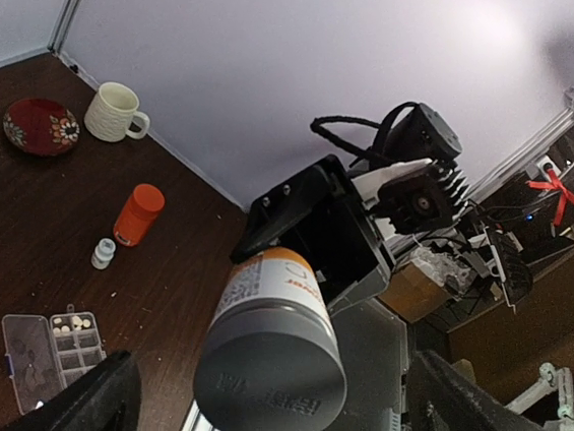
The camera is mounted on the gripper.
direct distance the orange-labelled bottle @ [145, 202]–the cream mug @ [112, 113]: 23.8 centimetres
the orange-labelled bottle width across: 5.0 centimetres
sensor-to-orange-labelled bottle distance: 48.0 centimetres
